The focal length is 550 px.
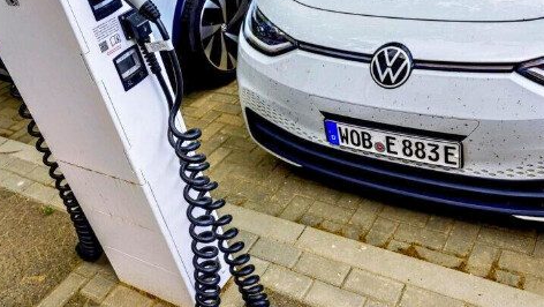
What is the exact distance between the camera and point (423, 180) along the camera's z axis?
2.41 m

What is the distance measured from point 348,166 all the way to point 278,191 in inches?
25.5

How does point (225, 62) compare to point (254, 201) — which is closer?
point (254, 201)

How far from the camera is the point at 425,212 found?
2791 mm

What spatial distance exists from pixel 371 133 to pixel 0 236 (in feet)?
7.33

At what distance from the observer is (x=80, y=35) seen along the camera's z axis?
171 cm

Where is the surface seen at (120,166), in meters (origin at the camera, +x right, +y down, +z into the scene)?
(-0.55, 0.05, 2.04)

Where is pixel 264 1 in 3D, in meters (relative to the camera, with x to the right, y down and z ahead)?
(-0.04, -0.82, 2.94)

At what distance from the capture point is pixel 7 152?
13.2ft

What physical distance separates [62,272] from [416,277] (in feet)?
5.78

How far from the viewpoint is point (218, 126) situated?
3850 millimetres

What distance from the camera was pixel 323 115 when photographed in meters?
2.52

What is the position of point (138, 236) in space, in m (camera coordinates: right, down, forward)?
(-0.55, 0.34, 2.32)

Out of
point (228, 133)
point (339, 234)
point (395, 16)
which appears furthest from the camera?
point (228, 133)

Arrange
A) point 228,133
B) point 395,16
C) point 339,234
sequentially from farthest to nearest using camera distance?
point 228,133
point 339,234
point 395,16

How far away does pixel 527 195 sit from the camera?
2.23 m

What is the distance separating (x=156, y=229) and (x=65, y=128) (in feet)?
1.68

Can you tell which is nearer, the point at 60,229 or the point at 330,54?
the point at 330,54

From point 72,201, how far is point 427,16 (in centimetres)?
184

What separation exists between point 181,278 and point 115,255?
0.42 meters

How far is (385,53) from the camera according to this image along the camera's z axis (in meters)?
2.25

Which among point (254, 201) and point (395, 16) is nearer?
point (395, 16)

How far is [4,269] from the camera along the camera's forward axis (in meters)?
2.99
